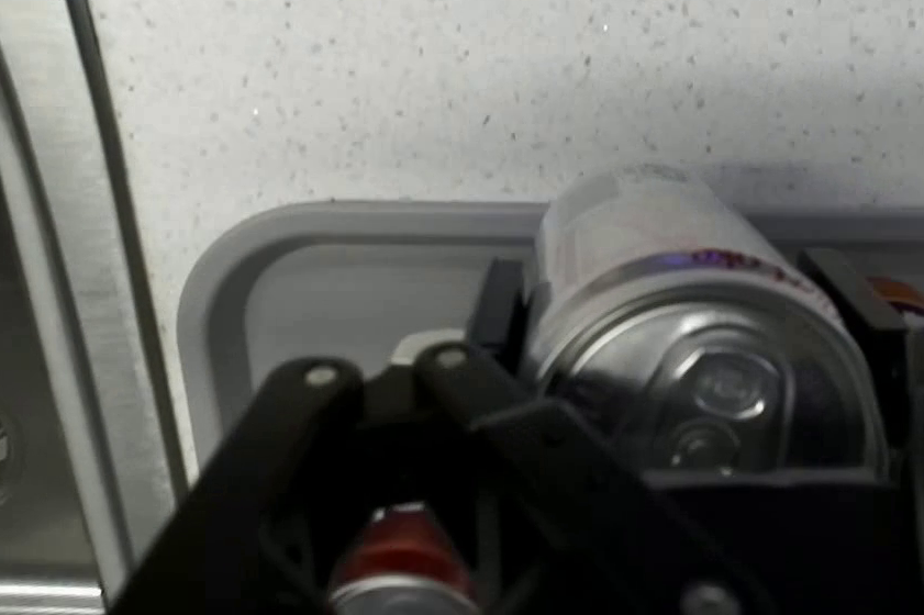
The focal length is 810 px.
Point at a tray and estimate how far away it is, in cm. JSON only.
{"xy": [335, 277], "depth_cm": 29.8}
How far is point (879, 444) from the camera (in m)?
0.12
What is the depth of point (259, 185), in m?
0.29
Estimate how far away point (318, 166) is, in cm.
28.4
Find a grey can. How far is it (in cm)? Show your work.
Position in the image: (692, 345)
Edge pixels: (532, 311), (842, 324)
Size in the image = √((842 - 532)² + (324 - 311)²) = 310 px
Physical size ≈ 4.8 cm
Distance from the camera = focal length · physical size / size in the image = 810 · 4.8 / 310 = 12.5 cm
